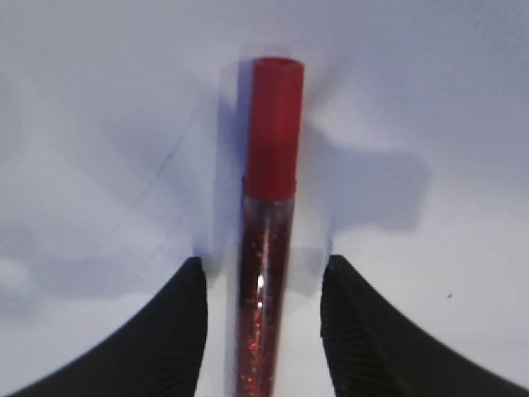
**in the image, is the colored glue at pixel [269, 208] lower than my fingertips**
No.

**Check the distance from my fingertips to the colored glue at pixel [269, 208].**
~2.6 cm.

